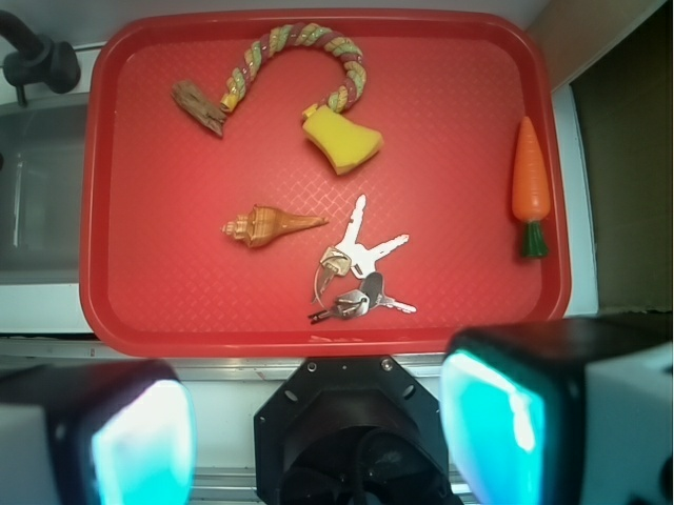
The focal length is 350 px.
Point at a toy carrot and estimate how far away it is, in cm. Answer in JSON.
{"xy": [531, 179], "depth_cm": 28.0}
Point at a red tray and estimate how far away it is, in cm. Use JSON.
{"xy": [116, 159], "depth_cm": 29.6}
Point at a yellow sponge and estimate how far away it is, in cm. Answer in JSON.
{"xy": [343, 143], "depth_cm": 27.0}
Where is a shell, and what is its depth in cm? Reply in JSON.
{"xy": [269, 226], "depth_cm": 26.9}
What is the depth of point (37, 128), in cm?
29.8
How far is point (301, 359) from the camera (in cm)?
28.3
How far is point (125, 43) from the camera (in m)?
0.295
